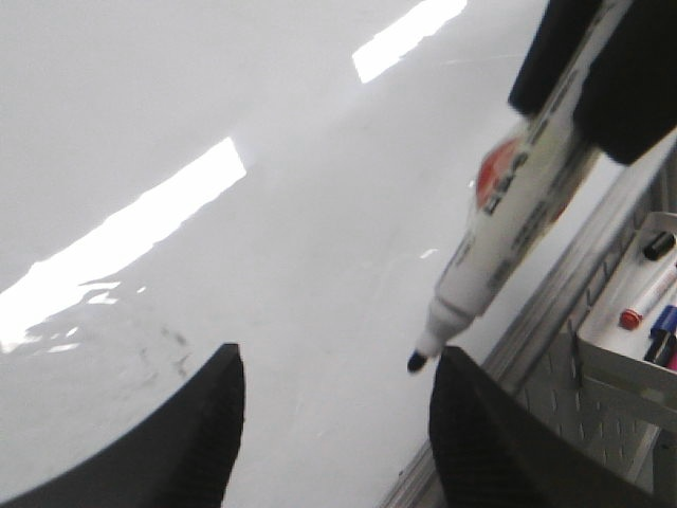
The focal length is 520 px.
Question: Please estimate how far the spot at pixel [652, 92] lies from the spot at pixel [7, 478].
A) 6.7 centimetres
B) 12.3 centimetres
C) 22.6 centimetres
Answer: C

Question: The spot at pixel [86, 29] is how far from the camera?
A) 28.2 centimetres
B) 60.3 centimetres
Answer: A

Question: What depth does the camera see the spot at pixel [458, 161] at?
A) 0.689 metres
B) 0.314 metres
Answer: B

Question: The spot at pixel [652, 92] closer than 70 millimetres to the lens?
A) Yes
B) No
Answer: B

